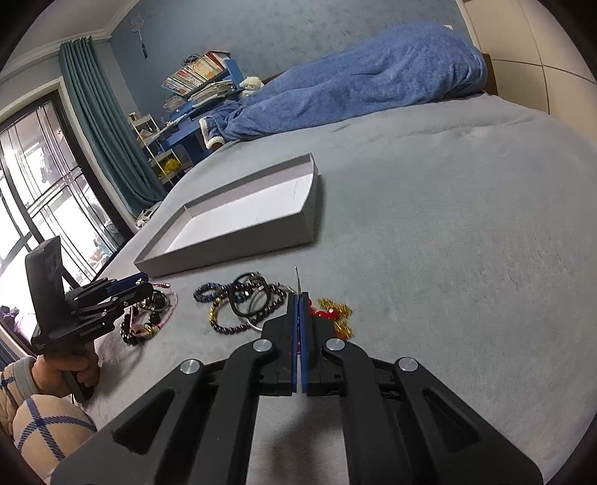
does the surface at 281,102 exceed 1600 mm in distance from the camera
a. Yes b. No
b. No
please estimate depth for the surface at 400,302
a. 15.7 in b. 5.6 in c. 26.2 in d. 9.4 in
b. 5.6 in
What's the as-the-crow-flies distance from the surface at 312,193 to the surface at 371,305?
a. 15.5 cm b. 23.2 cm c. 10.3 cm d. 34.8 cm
a. 15.5 cm
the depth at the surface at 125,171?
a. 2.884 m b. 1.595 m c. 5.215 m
b. 1.595 m
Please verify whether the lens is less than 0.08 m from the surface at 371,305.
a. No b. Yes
a. No
